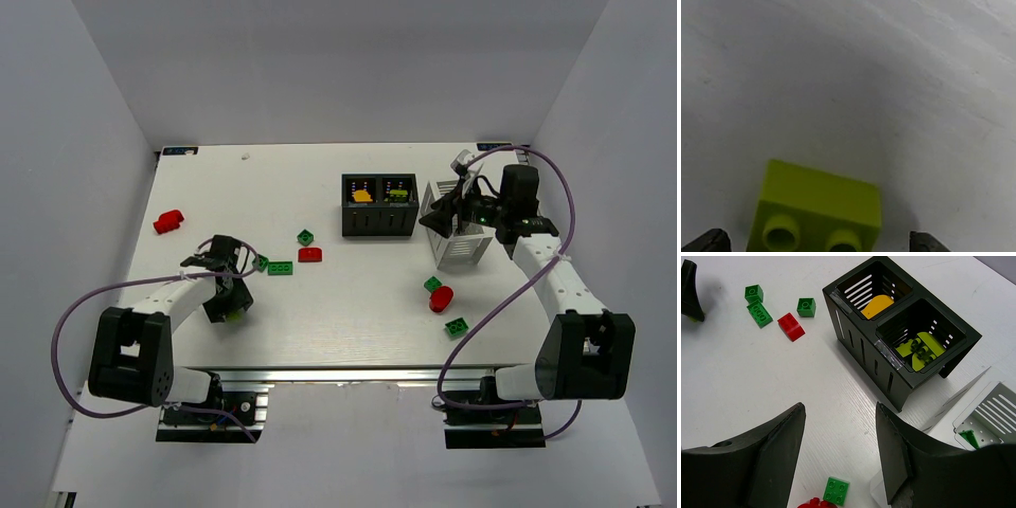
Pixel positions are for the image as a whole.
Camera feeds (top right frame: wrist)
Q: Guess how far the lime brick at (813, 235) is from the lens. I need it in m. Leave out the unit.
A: 0.127
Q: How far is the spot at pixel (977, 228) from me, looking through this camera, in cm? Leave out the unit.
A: 14.8
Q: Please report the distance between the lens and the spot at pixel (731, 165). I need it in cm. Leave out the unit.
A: 14.1
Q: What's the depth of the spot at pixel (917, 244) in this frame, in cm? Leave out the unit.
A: 13.0
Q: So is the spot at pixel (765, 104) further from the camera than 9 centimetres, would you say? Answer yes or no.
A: yes
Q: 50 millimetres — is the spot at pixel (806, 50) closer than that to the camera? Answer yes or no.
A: no
